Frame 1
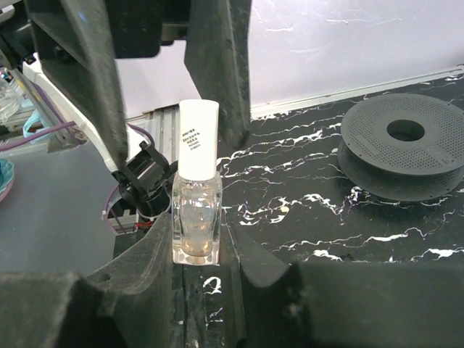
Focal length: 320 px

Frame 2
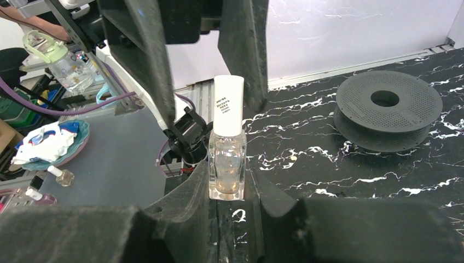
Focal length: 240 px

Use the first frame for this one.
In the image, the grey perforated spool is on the right.
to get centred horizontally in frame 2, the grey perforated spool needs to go left.
